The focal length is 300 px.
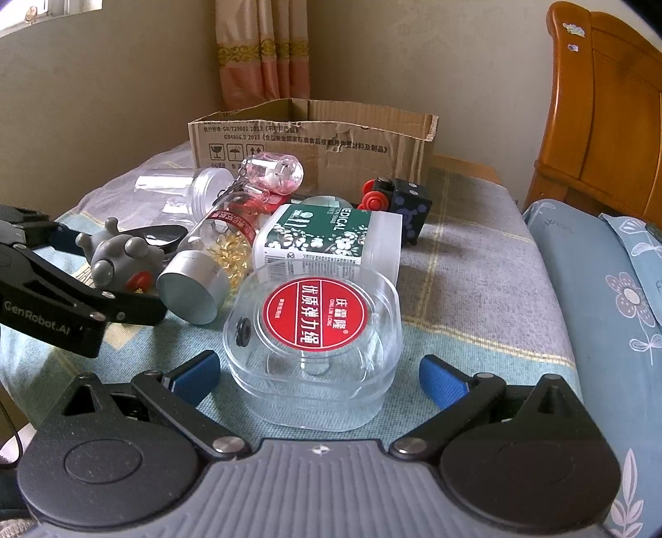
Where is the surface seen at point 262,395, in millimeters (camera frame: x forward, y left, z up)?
(122, 24, -46)

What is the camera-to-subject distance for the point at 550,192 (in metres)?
0.617

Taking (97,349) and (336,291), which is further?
(336,291)

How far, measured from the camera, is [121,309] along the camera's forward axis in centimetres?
13.5

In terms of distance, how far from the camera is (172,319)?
0.178 meters

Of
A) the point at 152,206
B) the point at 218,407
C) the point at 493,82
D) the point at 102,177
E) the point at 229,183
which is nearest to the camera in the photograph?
the point at 218,407

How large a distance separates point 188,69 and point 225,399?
32.67 inches

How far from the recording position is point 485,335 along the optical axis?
0.565 feet

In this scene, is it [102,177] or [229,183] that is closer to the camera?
[229,183]

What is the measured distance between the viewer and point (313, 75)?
890 millimetres

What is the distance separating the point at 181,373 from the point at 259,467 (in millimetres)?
64

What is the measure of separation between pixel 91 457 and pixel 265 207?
0.210 metres

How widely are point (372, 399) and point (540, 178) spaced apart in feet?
2.651

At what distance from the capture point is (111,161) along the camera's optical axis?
54.3cm

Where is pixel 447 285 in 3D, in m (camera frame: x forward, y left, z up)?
(0.208, -0.091, -0.001)

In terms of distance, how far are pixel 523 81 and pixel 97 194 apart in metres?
1.053

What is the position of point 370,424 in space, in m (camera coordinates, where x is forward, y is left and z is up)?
(0.132, -0.023, -0.065)

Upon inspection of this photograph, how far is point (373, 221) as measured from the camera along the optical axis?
7.30 inches

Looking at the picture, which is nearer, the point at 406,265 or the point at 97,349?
the point at 97,349

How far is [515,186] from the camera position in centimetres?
82.1

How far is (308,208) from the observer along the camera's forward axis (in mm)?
201

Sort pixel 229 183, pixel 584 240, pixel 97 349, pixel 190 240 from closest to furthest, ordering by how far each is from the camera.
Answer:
pixel 97 349, pixel 190 240, pixel 229 183, pixel 584 240
